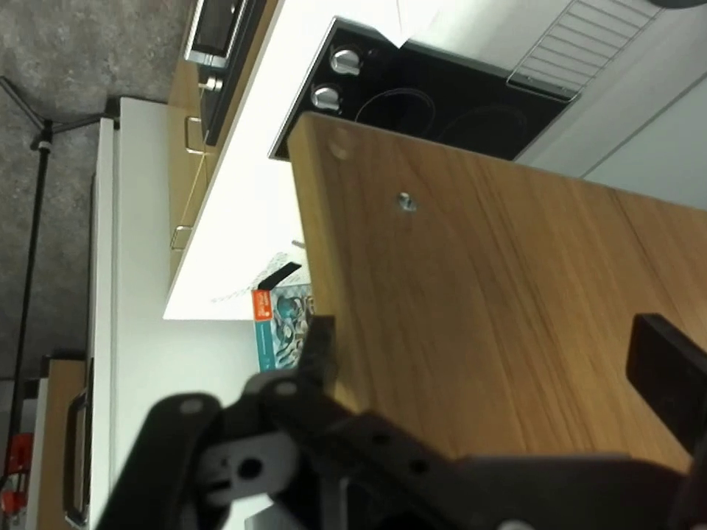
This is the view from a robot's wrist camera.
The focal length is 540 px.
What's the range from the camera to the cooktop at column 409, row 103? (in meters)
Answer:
Approximately 0.9 meters.
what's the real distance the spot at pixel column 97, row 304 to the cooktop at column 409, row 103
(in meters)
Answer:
Approximately 1.1 meters.
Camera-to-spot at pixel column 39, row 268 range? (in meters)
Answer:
Approximately 2.8 meters.
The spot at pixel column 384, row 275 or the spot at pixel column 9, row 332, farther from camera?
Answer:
The spot at pixel column 9, row 332.
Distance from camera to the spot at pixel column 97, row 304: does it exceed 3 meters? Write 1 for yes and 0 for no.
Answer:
0
